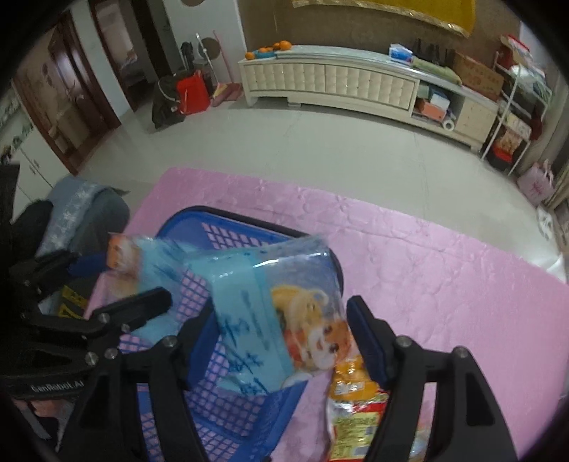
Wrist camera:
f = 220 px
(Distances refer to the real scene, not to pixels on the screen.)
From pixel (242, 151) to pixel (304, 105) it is 0.572 m.
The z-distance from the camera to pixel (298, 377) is 0.097 m.
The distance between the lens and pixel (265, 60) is 0.948 m.
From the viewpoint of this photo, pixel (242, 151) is 1.051 m away.
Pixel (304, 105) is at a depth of 1.215 m.
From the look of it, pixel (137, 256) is 0.125 m from the camera.
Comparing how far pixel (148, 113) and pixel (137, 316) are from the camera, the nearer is pixel (137, 316).
